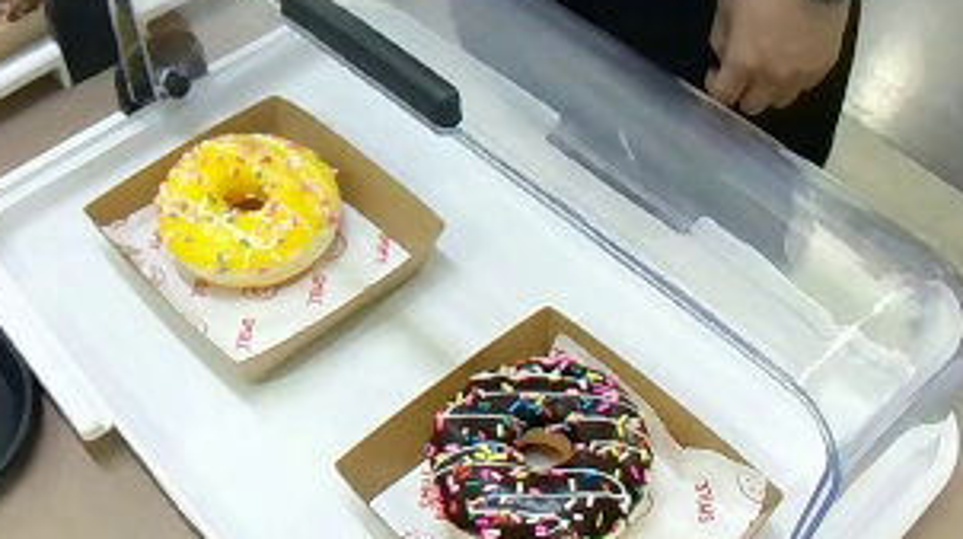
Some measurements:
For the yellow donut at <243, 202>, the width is 3.6in.
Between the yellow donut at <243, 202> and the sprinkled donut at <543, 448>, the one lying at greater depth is the yellow donut.
